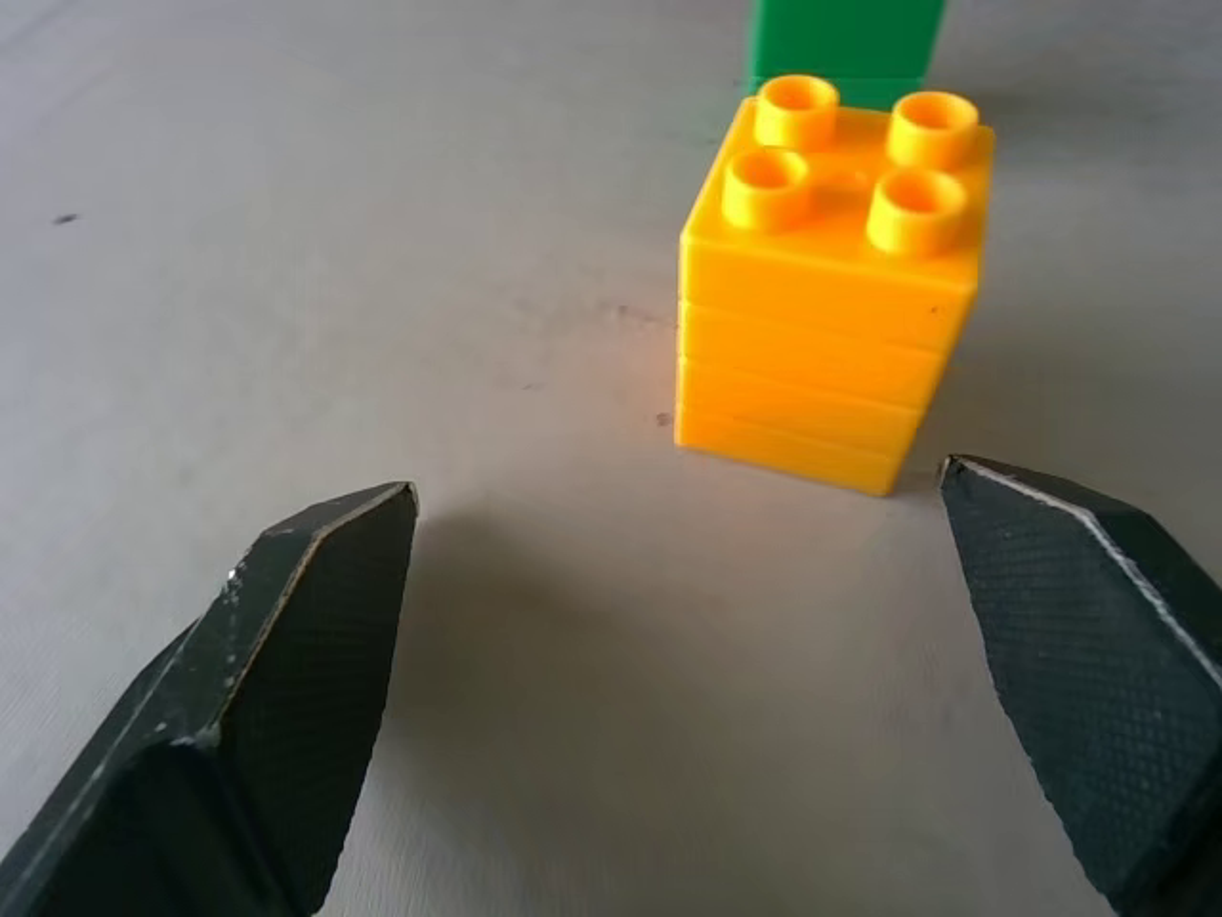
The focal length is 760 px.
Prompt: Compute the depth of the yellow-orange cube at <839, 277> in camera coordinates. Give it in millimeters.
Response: About 82 millimeters.

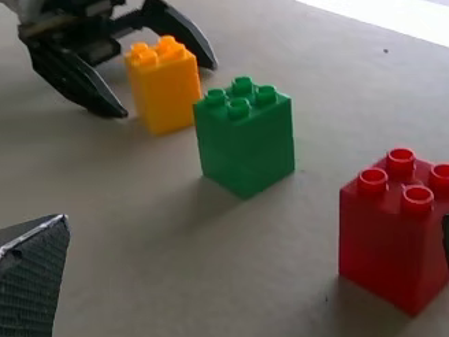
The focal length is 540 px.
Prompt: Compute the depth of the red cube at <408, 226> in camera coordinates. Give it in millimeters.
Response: About 155 millimeters.

